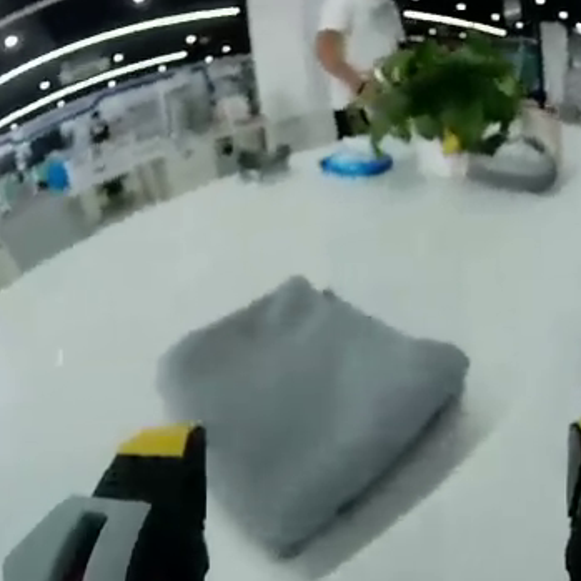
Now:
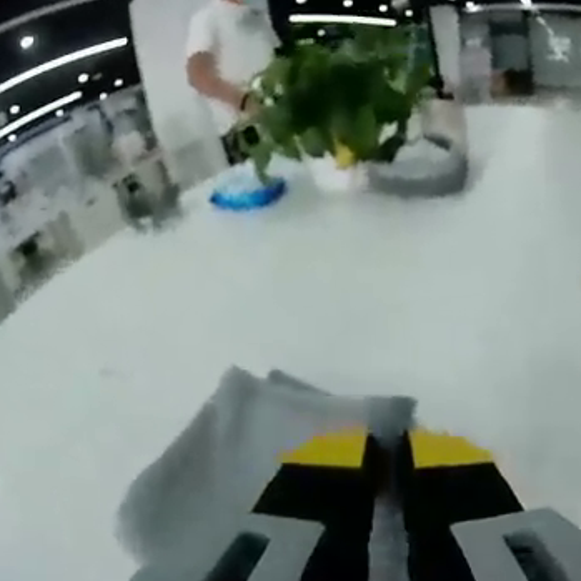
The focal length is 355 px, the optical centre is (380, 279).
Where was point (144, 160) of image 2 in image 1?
[246, 124]
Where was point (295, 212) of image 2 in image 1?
[398, 186]
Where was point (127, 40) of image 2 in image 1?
[239, 11]
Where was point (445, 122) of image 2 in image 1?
[543, 129]
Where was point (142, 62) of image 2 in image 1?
[253, 33]
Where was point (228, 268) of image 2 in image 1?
[333, 219]
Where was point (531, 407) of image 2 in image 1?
[579, 360]
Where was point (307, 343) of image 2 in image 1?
[399, 282]
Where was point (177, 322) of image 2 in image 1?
[280, 252]
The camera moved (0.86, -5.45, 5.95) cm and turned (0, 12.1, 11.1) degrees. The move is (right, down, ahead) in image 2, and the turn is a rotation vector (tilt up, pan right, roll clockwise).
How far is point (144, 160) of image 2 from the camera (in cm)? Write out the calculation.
In image 1: (246, 124)
Lens distortion: too large to triangulate
Depth by eye: about 225.4 cm
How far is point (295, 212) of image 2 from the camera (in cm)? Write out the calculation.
In image 1: (398, 186)
Lens distortion: small
With the camera's turn undone = (398, 186) rotated by (0, -12.1, -11.1) degrees = (304, 190)
Parallax in y = 190 - 212 = -22 px
Pixels from centre = 190 - 279 = -89 px
Depth = (focal length * move down - pixels from centre * move ahead) / parallax = (355 * (-5.45) - (-89) * 5.95) / (-22) = (-1934.75 - (-529.55)) / (-22) = -1405.2 / (-22) = 63.9 cm
